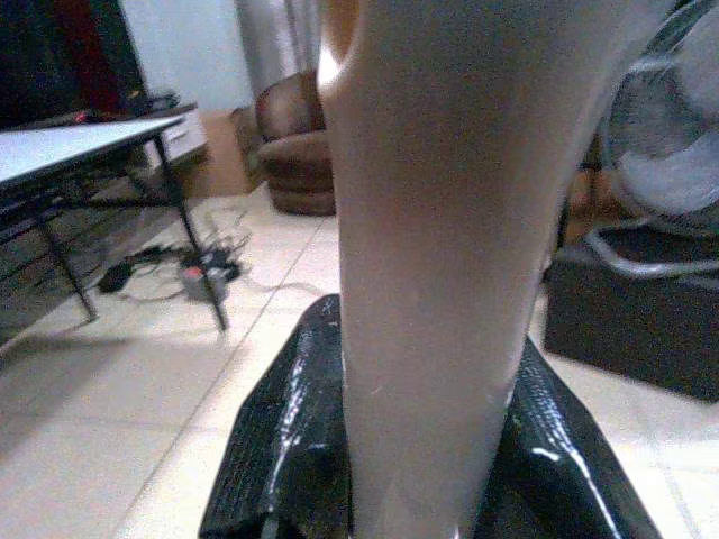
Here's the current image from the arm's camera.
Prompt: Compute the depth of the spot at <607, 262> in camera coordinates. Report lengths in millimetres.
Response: Somewhere near 951 millimetres.

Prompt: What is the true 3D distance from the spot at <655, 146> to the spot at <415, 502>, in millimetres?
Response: About 1017 millimetres apart.

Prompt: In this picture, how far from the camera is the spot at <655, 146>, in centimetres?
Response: Depth: 86.9 centimetres.

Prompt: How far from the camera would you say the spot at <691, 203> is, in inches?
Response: Roughly 34.3 inches.

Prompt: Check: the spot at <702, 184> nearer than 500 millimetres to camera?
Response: No

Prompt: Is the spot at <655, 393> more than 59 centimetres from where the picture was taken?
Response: Yes

